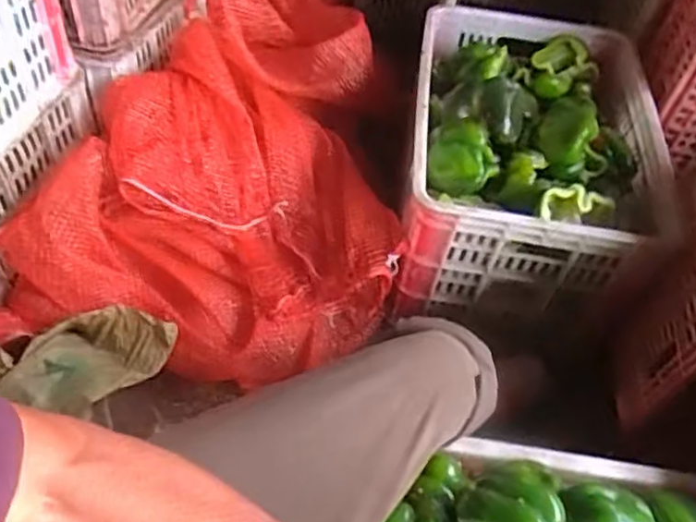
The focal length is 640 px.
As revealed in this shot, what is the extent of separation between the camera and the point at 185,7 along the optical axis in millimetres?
1180

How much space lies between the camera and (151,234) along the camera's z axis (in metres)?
0.980

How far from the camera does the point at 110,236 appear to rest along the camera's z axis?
0.936 m

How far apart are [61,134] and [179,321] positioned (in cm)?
35.2

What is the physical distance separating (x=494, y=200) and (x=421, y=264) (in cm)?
14.1

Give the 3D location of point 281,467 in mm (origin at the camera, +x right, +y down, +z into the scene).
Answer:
(-50, 153, 471)

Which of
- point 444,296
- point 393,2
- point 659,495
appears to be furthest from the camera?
point 393,2

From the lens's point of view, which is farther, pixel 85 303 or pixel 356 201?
pixel 356 201

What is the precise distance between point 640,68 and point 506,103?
0.331 metres

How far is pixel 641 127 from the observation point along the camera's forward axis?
41.20 inches

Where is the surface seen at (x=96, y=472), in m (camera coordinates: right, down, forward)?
(-0.121, 0.102, 0.302)

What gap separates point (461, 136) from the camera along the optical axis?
0.924 metres

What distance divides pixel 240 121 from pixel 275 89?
0.156m

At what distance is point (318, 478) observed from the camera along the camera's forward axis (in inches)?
18.56

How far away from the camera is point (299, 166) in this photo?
3.337 ft

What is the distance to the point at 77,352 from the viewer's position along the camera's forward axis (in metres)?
0.863

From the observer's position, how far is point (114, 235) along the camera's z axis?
0.939 metres

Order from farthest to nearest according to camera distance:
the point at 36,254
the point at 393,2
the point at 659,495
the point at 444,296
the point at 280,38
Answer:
the point at 393,2 → the point at 280,38 → the point at 444,296 → the point at 36,254 → the point at 659,495

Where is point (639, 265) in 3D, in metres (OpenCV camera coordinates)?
(0.388, 0.006, 0.873)

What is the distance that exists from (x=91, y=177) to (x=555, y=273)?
0.651 meters

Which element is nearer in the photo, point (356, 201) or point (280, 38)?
point (356, 201)

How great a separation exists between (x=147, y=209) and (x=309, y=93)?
365 mm

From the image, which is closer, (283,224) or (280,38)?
(283,224)
